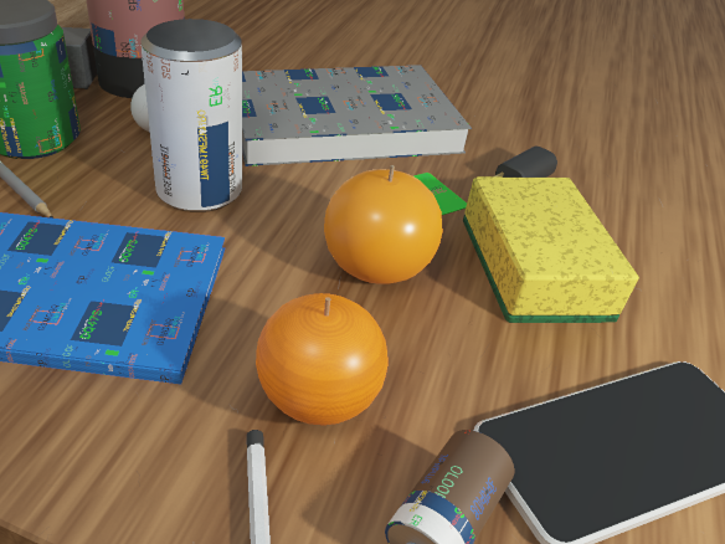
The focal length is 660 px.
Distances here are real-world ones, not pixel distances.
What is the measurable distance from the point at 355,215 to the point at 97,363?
0.171 metres

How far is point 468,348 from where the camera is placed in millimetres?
404

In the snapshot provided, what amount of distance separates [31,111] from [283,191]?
20.3 cm

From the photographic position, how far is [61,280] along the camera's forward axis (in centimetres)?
39.2

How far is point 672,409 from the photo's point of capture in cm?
37.6

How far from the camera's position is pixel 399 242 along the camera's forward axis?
0.396 metres

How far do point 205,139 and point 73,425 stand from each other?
8.13 inches

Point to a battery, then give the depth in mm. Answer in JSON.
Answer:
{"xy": [450, 506], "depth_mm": 285}

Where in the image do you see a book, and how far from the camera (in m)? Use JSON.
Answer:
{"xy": [60, 296], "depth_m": 0.381}

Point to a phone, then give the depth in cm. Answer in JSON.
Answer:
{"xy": [628, 453], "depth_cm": 34.9}

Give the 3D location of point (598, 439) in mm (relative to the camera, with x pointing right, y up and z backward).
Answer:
(120, -85, -354)

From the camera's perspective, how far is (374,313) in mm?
418

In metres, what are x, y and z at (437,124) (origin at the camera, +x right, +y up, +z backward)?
(0.063, 0.125, -0.570)

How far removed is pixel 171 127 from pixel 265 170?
0.372ft

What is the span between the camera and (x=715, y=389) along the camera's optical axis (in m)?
0.392

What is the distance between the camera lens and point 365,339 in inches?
12.60

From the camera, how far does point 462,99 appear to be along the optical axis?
669 mm

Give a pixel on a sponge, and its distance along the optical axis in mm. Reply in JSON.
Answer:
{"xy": [546, 251], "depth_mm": 422}
